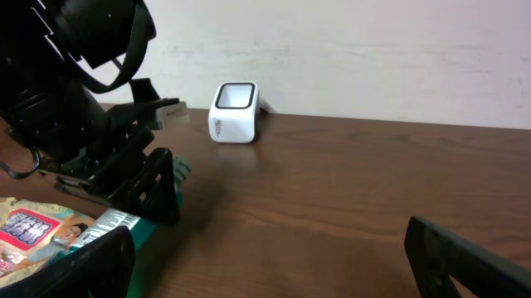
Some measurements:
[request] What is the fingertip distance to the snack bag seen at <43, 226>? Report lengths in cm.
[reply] 32.4
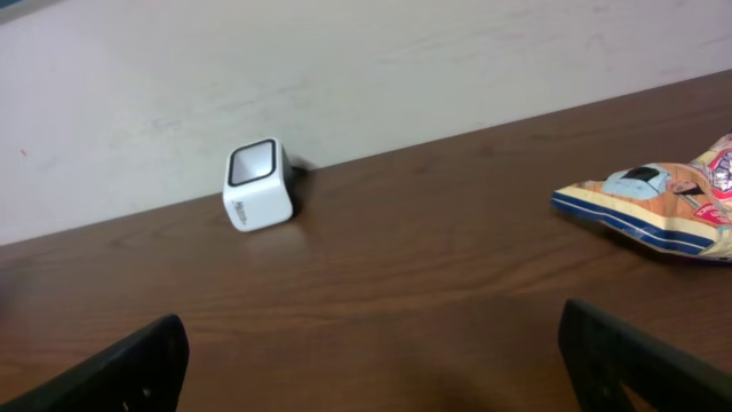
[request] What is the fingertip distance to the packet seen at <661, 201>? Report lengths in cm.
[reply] 28.3
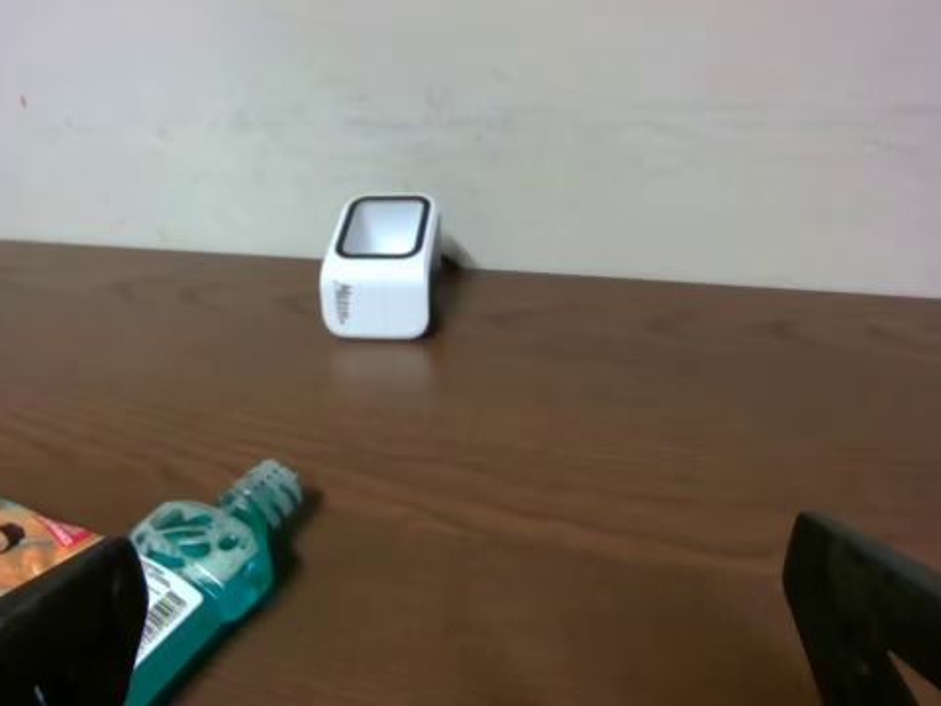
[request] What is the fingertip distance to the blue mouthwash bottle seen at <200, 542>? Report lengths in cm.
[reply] 22.4
